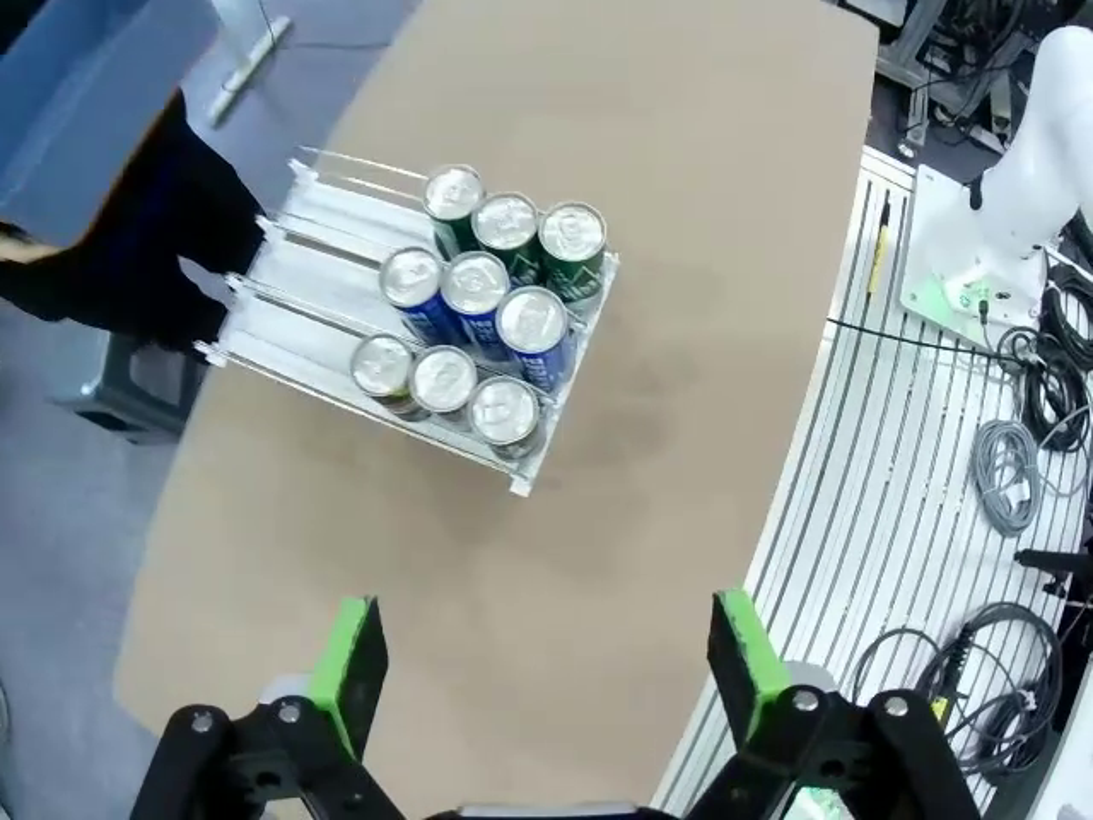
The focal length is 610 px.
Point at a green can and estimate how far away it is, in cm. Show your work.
Position in the image: (571, 229)
Edge pixels: (543, 251), (603, 251)
Span in pixels = 603 − 543 = 60 px
Actual span ≈ 4.5 cm
Distance from the camera = focal length × actual span ÷ span in pixels = 610 × 4.5 ÷ 60 = 45.8 cm
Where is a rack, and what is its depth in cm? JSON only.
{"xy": [309, 299], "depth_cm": 60.6}
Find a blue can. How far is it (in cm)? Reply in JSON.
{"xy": [412, 274], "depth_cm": 45.9}
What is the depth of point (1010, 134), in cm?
149.9
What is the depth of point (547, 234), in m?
0.455
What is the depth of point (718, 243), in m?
0.598
